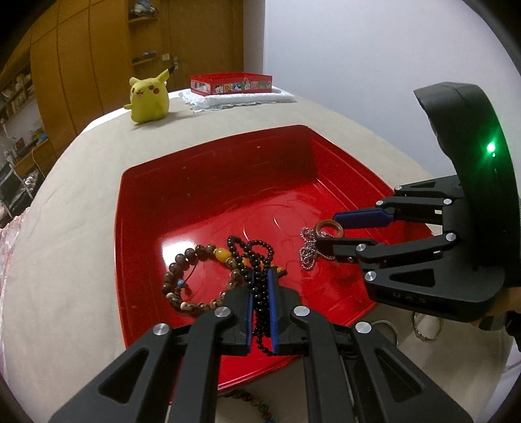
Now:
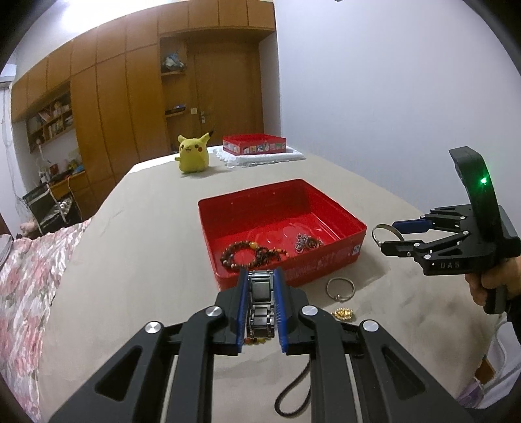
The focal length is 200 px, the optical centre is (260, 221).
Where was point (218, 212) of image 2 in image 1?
[164, 185]
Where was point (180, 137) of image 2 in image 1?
[132, 79]
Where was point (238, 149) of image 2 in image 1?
[209, 88]
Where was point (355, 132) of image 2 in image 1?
[352, 80]
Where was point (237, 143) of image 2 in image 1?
[207, 81]
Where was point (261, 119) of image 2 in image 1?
[241, 63]
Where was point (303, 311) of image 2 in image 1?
on the gripper
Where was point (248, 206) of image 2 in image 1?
[215, 171]
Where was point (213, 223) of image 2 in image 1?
[156, 205]
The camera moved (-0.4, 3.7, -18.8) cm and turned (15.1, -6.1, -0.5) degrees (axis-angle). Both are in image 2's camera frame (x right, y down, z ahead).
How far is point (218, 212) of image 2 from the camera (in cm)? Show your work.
Same point in image 1: (164, 185)
Lens distortion: too large to triangulate
Depth by eye ≈ 43.1 cm
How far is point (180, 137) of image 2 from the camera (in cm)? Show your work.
Same point in image 1: (132, 79)
Lens distortion: too large to triangulate
Depth by eye ≈ 72.1 cm
